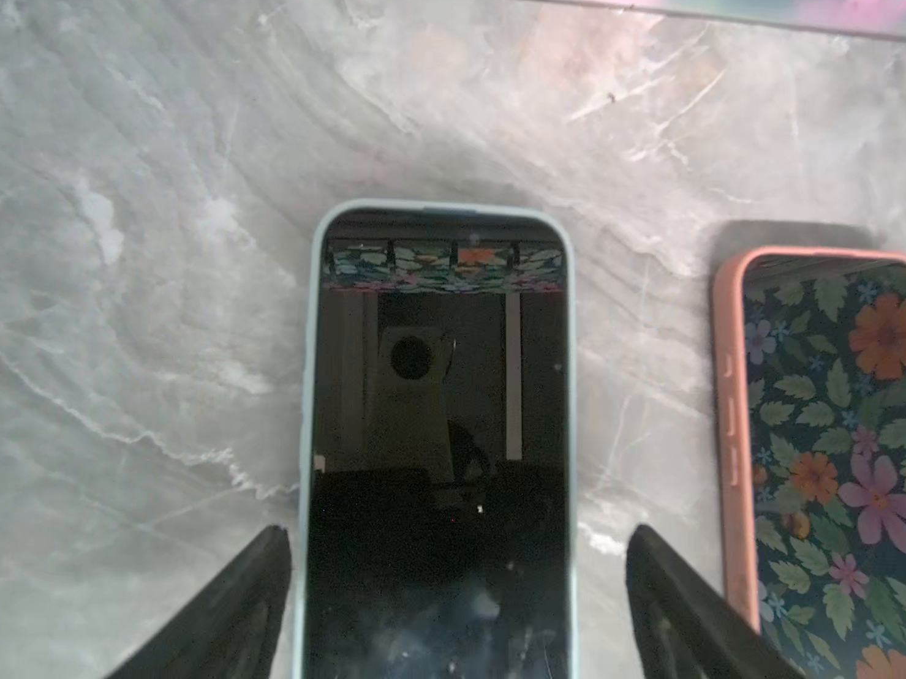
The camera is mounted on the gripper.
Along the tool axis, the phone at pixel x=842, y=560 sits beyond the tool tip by 0.022 metres.
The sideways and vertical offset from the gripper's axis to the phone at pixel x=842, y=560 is 0.124 metres right and 0.037 metres down.
